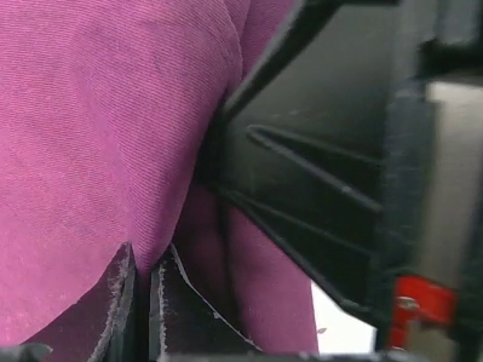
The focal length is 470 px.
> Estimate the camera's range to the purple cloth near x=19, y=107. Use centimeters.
14.8 centimeters
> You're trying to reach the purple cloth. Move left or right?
Left
